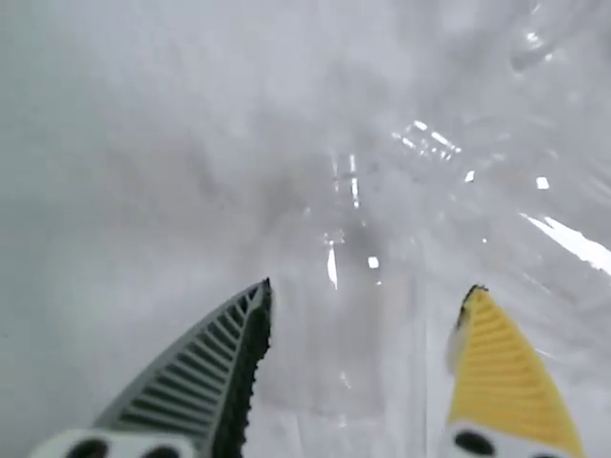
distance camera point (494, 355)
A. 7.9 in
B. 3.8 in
B.
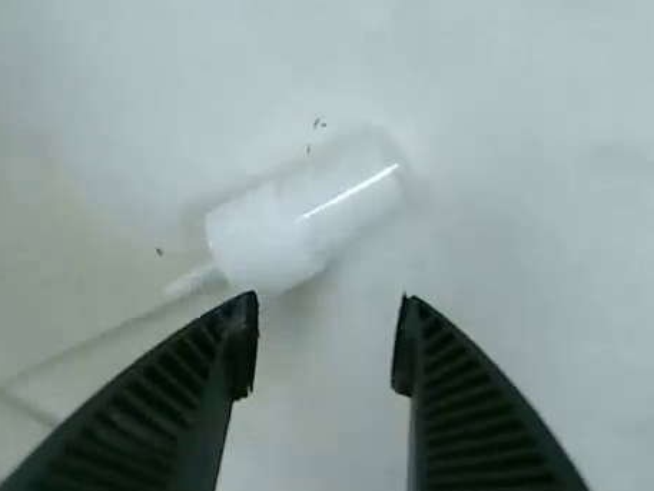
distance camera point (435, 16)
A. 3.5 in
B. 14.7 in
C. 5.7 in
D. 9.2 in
C.
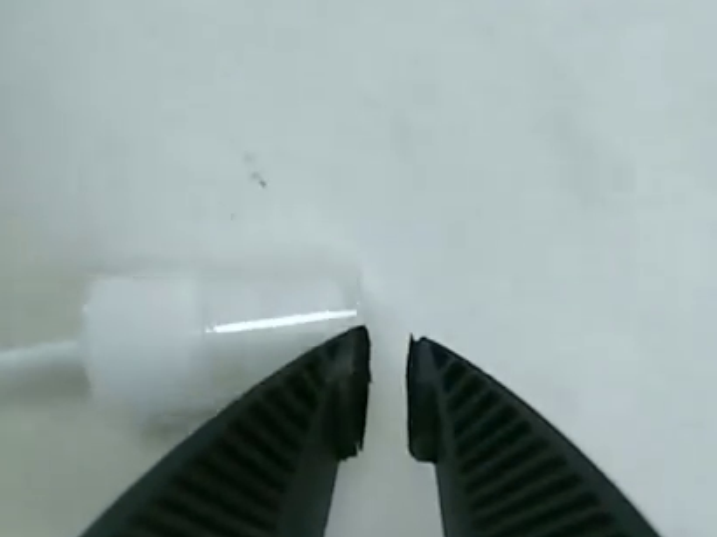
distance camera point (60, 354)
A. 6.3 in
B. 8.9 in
A.
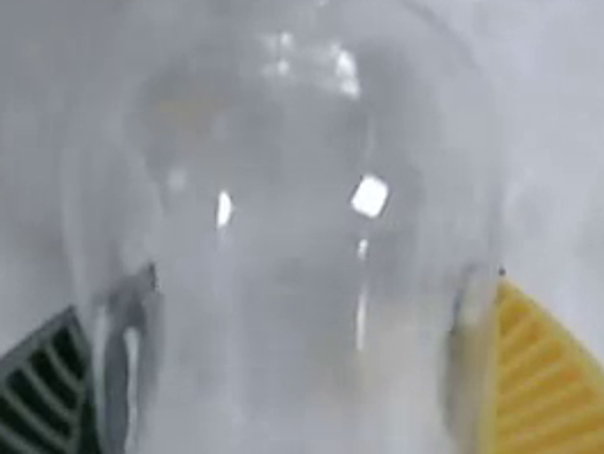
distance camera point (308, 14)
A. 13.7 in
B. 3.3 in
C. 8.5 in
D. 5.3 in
D.
